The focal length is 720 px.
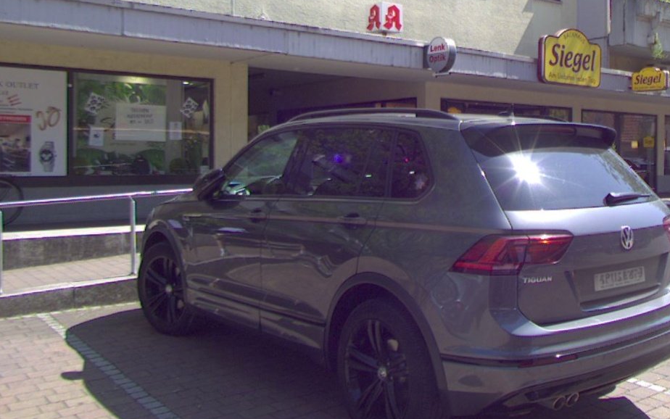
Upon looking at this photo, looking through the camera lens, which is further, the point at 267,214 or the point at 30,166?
the point at 30,166

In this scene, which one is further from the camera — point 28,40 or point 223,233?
point 28,40

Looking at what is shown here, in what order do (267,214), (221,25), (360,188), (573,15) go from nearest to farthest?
1. (360,188)
2. (267,214)
3. (221,25)
4. (573,15)

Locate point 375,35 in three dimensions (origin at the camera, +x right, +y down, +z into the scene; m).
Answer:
(0.85, -3.54, 15.06)

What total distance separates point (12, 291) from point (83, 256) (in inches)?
77.7

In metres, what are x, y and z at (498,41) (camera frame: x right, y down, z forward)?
(3.99, -3.94, 17.05)

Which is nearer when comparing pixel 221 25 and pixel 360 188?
pixel 360 188

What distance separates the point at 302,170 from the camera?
4381 mm

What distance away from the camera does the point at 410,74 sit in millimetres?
14659

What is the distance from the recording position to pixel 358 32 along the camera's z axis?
12.3 metres

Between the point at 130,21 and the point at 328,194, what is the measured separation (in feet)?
24.0

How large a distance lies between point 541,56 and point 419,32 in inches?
109

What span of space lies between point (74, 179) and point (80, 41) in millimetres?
2169

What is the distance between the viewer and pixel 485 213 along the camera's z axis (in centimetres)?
315

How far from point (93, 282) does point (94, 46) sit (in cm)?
608

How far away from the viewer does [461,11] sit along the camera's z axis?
16.4 meters

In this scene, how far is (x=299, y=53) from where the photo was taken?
1180 centimetres

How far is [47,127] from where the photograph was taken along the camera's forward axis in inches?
470

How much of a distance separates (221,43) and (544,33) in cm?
1007

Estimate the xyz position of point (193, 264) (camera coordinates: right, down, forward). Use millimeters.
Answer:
(-977, 368, 5290)

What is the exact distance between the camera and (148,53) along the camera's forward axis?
40.9 ft

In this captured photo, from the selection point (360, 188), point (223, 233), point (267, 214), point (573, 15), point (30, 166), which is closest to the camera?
point (360, 188)

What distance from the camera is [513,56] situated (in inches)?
562
